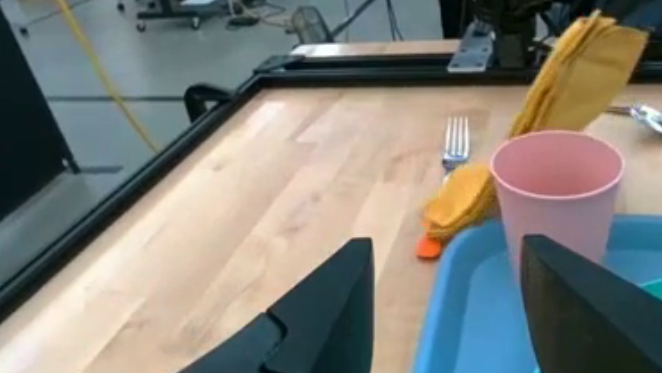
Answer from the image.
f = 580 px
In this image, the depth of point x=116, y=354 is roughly 46.1 centimeters.
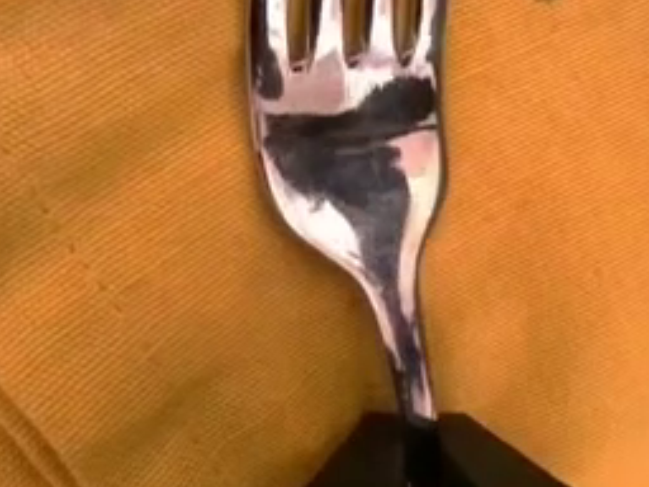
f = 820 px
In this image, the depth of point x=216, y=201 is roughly 9.3 centimeters.
